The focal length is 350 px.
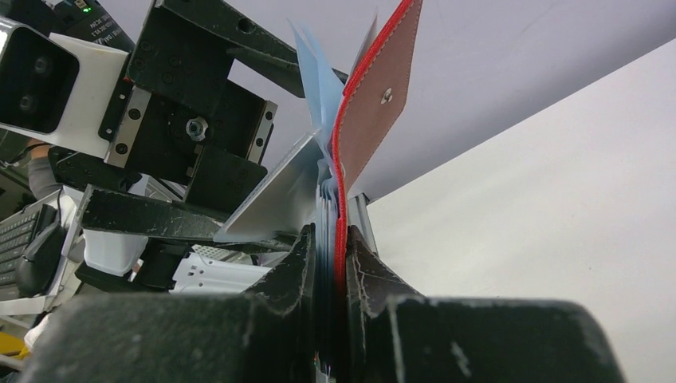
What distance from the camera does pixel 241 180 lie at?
0.738 feet

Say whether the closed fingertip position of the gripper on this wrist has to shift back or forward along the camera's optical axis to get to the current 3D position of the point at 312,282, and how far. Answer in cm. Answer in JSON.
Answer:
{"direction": "back", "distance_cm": 6.3}

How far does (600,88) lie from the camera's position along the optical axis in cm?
58.6

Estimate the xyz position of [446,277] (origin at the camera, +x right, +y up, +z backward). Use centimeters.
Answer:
(16.8, -12.9, -52.4)

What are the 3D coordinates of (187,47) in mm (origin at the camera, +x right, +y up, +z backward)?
(-82, 80, -188)

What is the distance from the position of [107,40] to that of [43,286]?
1.340 feet

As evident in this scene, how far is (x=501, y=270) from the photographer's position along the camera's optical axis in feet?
1.589

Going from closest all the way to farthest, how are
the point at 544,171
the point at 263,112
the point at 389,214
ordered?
the point at 263,112
the point at 544,171
the point at 389,214

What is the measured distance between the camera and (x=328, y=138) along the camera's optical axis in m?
0.121

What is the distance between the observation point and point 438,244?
57.1 centimetres

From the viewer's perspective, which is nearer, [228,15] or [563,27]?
[228,15]

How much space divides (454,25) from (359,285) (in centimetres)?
59.6

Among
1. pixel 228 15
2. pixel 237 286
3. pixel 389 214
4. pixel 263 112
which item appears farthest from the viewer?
pixel 389 214

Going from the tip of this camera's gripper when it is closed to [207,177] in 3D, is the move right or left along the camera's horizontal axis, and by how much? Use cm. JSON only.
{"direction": "left", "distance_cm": 7.7}

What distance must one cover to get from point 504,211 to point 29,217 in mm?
760

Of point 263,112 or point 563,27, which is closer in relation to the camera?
point 263,112

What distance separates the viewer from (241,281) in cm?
46.2

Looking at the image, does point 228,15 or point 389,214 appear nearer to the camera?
point 228,15

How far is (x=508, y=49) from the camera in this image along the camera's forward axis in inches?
23.44

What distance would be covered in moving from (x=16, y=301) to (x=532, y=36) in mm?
908

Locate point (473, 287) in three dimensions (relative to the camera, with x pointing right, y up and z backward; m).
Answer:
(0.196, -0.136, -0.491)

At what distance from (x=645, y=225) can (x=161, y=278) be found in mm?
622

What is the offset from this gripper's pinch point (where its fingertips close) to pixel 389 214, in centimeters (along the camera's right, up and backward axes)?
(10.6, -2.5, -53.1)

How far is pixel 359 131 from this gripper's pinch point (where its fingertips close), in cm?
4.4

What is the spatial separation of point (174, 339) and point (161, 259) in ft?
1.662

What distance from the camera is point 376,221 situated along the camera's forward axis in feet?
2.257

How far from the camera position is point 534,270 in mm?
459
